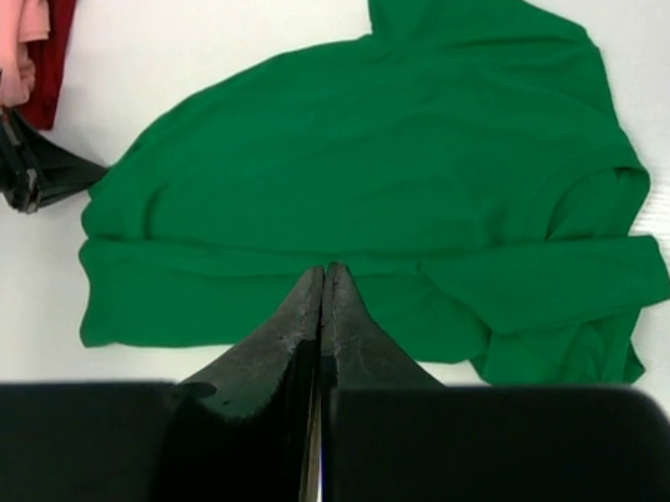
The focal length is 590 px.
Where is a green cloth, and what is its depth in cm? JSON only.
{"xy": [442, 153], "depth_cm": 51.6}
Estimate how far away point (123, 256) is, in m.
0.617
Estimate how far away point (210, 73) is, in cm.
62.8
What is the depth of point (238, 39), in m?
0.619
